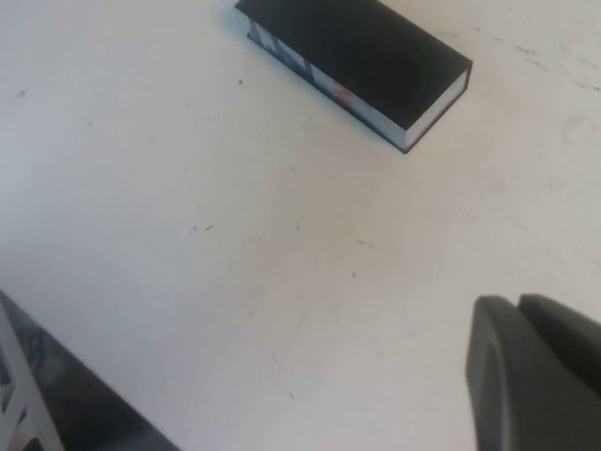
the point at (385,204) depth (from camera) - 41cm
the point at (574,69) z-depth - 43cm
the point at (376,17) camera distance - 42cm
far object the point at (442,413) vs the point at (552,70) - the point at (552,70)
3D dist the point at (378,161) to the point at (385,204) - 3cm
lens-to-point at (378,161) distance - 42cm
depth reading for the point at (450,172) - 42cm
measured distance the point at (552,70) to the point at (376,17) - 14cm
